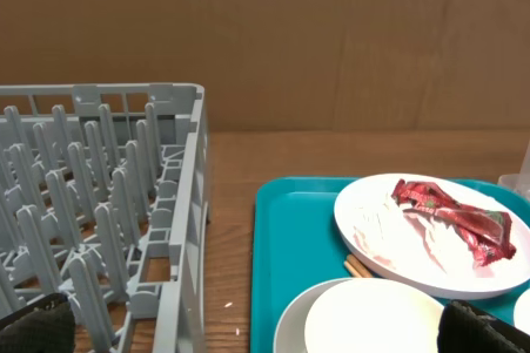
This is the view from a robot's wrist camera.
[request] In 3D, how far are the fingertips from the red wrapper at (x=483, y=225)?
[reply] approx. 0.314 meters
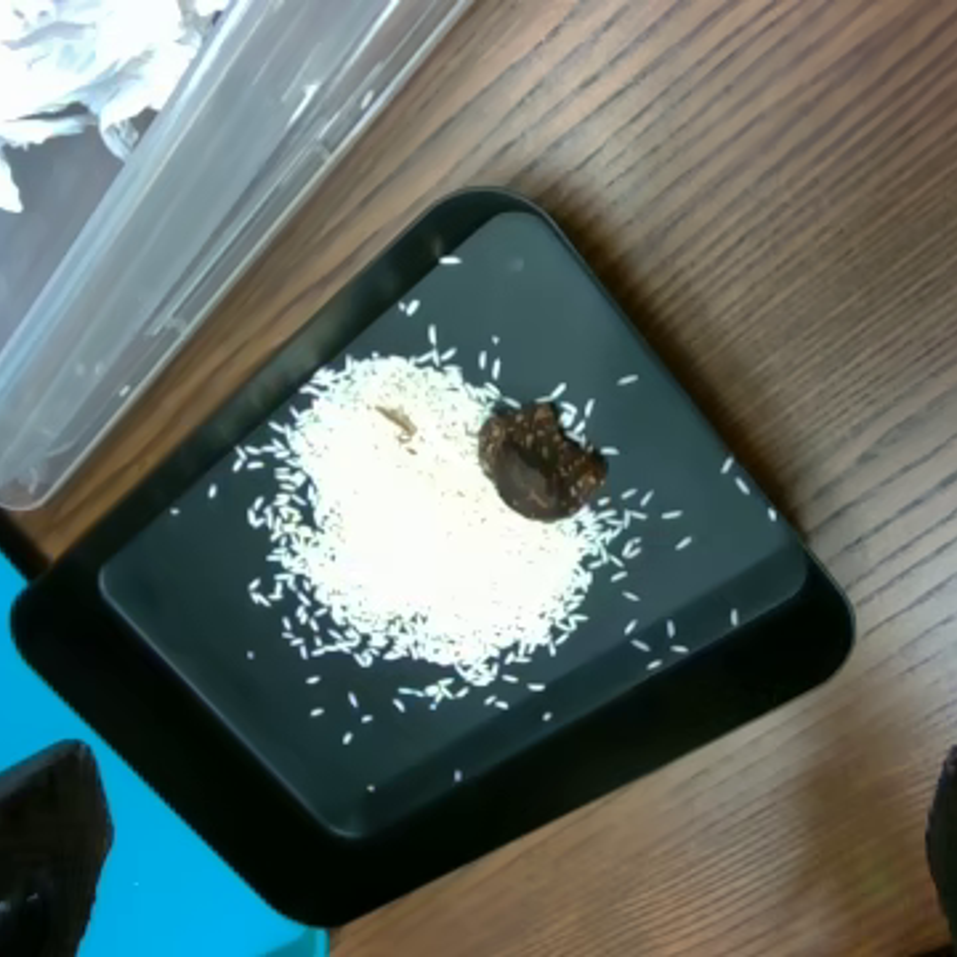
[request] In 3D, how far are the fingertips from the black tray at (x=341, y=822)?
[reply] approx. 0.324 meters
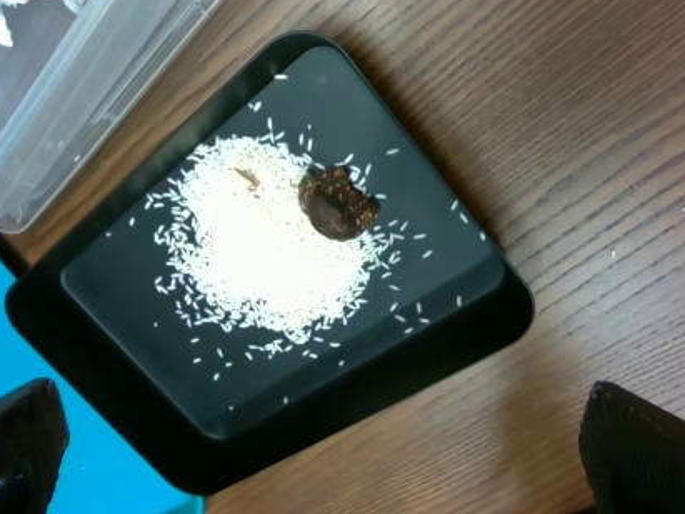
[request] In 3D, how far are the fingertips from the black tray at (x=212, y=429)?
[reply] approx. 0.324 meters
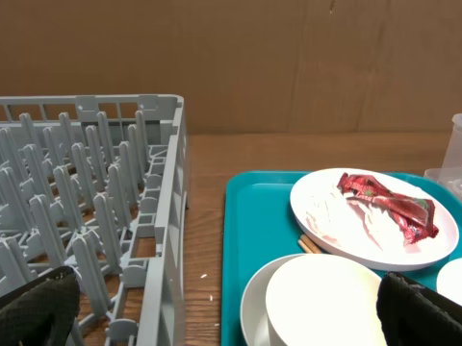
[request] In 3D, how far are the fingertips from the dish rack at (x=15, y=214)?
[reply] approx. 0.319 meters
